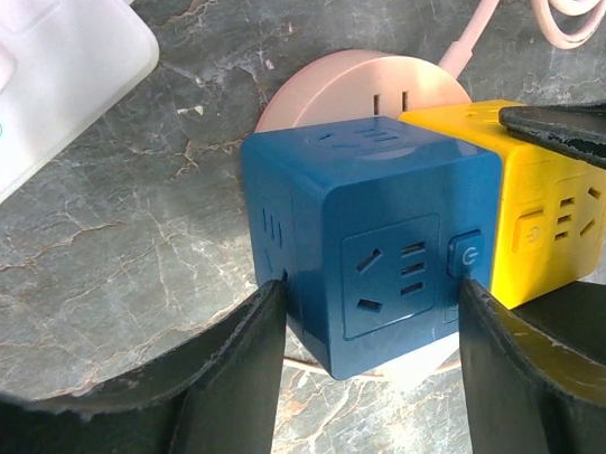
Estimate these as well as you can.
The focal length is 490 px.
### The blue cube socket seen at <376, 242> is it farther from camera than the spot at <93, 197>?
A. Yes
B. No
B. No

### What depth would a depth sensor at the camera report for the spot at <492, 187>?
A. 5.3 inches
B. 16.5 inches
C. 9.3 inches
A. 5.3 inches

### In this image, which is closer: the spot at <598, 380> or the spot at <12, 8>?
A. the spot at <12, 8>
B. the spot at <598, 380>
B. the spot at <598, 380>

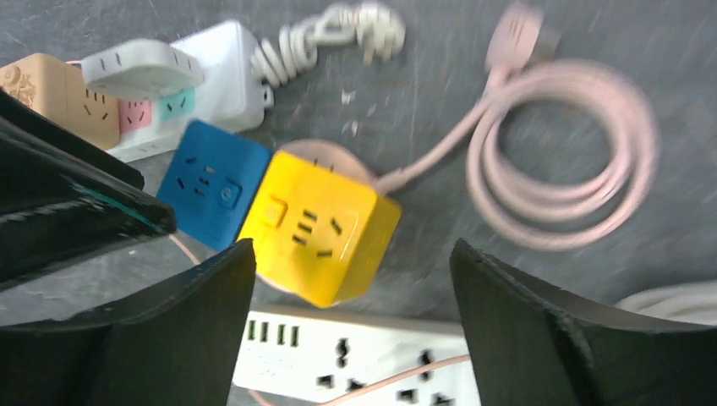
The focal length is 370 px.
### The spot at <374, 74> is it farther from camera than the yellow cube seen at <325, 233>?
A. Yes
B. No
A. Yes

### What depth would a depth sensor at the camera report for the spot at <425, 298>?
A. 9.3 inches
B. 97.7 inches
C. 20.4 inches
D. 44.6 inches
A. 9.3 inches

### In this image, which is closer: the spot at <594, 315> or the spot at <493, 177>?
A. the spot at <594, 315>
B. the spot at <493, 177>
A. the spot at <594, 315>

